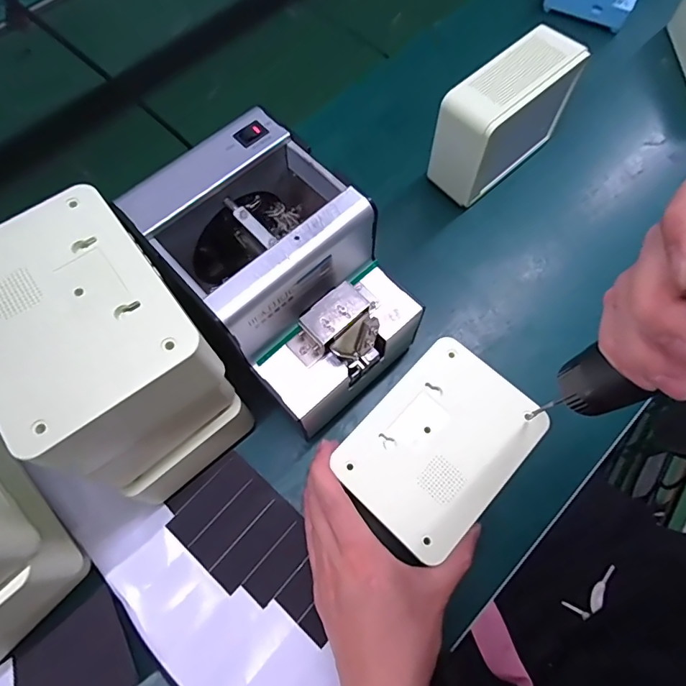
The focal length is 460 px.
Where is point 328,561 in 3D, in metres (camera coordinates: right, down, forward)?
(-0.010, 0.147, 0.309)

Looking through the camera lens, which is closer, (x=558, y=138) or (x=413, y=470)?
(x=413, y=470)

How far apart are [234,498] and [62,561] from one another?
0.399 ft

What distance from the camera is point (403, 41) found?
57.6 centimetres

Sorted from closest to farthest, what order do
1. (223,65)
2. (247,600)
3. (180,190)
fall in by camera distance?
(180,190) → (247,600) → (223,65)

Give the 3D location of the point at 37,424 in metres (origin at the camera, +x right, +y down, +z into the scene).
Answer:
(-0.147, 0.039, 0.222)

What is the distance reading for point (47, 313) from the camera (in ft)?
0.806

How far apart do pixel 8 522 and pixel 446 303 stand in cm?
35.6

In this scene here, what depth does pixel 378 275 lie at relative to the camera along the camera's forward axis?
1.150 feet

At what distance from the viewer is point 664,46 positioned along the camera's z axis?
1.810 ft

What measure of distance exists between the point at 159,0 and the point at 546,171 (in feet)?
1.977

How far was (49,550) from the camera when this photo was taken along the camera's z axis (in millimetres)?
273

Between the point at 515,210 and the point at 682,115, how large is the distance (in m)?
0.249

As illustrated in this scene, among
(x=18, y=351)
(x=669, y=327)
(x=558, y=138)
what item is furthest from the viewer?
(x=558, y=138)

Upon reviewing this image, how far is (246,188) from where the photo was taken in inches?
12.75

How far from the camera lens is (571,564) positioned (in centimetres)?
47.2

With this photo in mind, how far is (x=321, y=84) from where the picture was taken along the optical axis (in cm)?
55.7

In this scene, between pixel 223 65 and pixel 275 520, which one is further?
pixel 223 65

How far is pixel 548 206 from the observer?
483 mm

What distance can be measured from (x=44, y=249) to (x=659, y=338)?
0.998 feet

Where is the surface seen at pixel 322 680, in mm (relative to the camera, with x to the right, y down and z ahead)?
(-14, 235, 321)

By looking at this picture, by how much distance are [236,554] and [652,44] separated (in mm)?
729

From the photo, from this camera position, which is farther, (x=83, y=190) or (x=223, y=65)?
(x=223, y=65)
